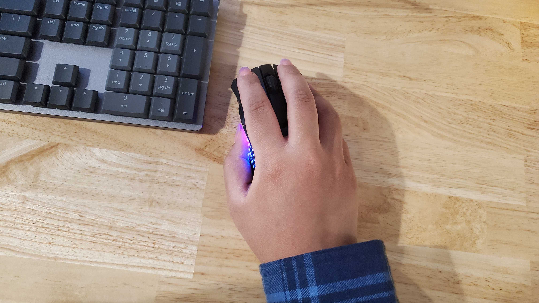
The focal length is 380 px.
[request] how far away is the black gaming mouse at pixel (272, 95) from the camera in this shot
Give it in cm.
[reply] About 30.2 centimetres.
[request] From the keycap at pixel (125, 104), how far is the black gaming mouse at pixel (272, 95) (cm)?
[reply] Best guess: 11.8 centimetres.
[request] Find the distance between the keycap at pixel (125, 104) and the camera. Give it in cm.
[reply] Around 30.8 centimetres.
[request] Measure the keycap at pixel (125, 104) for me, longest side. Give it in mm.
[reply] close to 37 millimetres
